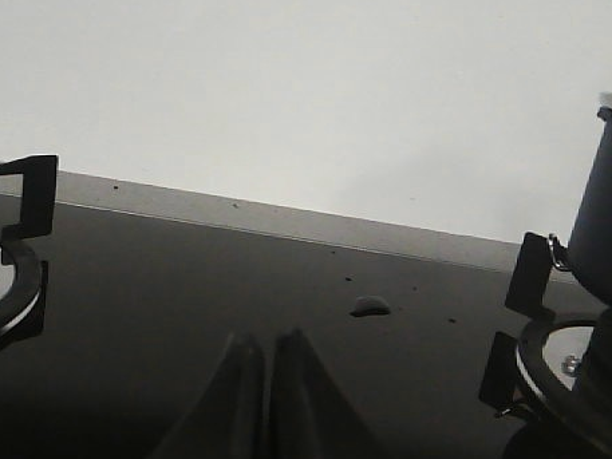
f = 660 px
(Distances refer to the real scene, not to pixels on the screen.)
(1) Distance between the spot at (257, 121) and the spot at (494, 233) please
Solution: 23.6 cm
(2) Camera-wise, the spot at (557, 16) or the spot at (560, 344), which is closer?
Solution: the spot at (560, 344)
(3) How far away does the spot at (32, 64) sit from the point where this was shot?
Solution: 52.6 cm
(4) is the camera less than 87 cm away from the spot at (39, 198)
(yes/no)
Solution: yes
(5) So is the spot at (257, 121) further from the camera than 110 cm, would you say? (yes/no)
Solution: no
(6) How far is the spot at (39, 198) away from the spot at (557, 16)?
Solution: 42.5 cm
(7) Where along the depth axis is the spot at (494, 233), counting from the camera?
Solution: 60.6 cm
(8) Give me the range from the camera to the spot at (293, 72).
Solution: 54.3 cm
